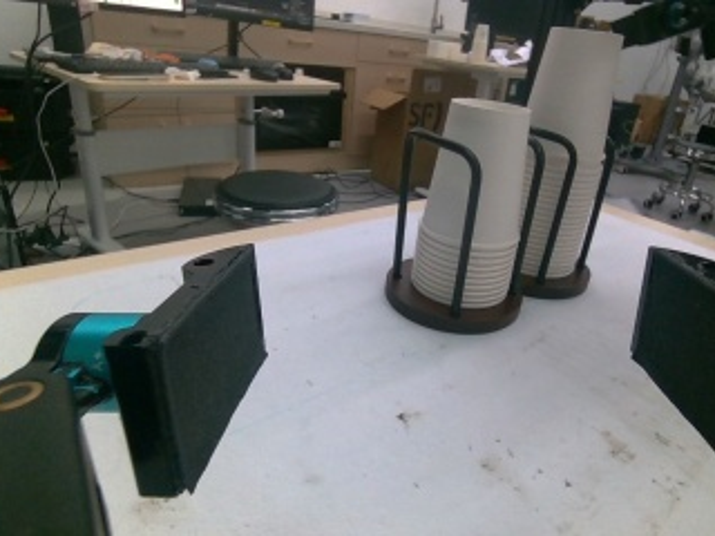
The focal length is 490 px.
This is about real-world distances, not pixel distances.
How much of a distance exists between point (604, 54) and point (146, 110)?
210.4 cm

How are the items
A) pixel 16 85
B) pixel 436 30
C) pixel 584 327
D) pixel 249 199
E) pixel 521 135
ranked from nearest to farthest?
pixel 521 135
pixel 584 327
pixel 249 199
pixel 16 85
pixel 436 30

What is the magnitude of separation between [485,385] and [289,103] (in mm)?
2612

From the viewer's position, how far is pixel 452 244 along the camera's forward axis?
0.332 m

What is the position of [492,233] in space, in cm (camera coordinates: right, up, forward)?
(9.3, 2.4, 32.6)

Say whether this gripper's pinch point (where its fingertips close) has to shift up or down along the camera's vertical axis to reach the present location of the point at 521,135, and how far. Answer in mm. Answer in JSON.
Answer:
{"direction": "up", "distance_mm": 95}

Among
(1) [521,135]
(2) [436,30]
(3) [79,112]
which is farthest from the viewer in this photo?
(2) [436,30]

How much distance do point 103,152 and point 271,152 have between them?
108.7cm

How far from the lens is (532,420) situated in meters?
0.263

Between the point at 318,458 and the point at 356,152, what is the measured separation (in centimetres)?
290.2

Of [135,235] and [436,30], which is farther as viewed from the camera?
[436,30]

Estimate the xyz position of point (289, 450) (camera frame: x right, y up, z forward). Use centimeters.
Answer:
(-3.2, -8.8, 23.8)

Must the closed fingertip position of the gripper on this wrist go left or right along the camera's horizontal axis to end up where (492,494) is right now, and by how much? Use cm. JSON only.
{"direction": "right", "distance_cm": 4.2}

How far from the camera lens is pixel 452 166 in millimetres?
321

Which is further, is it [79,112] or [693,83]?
[693,83]

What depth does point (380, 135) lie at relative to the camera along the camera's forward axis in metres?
2.861

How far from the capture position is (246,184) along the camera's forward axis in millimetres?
1319

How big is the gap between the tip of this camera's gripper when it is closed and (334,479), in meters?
0.147

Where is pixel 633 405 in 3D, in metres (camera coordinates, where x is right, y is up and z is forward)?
(0.168, -0.084, 0.279)

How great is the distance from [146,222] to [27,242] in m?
0.442

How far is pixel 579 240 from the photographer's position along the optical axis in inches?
15.61

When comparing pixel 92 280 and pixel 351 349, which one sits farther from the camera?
pixel 92 280

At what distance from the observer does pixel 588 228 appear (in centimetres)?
41.6

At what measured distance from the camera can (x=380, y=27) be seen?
277.2cm

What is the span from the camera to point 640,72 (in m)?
3.819

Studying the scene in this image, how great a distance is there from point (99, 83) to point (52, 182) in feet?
4.597

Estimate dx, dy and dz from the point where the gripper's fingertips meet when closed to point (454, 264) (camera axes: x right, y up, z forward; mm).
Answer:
(48, 10, 222)
